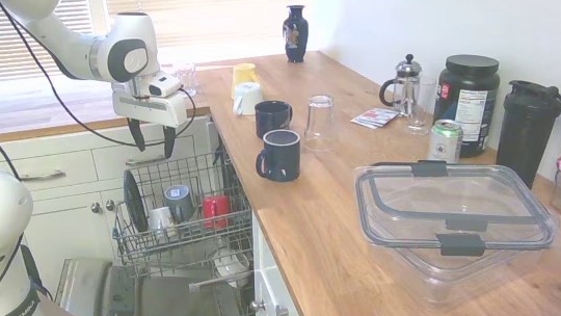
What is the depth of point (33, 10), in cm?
63.1
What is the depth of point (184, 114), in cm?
93.7
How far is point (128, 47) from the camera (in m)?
0.804
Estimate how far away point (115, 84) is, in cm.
99.1
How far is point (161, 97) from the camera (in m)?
0.902
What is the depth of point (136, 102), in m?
0.963
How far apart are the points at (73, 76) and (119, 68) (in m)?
0.128
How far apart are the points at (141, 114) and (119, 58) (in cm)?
20.6
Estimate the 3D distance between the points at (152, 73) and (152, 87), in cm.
3.6
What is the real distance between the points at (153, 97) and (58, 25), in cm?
23.9
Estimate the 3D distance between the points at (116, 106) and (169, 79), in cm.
17.3
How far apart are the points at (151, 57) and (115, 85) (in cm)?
15.4
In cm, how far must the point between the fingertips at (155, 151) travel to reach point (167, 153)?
5.2
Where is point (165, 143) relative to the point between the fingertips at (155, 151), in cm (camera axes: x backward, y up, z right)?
4.7, 2.1, 3.4
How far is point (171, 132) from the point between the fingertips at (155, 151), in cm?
8.6
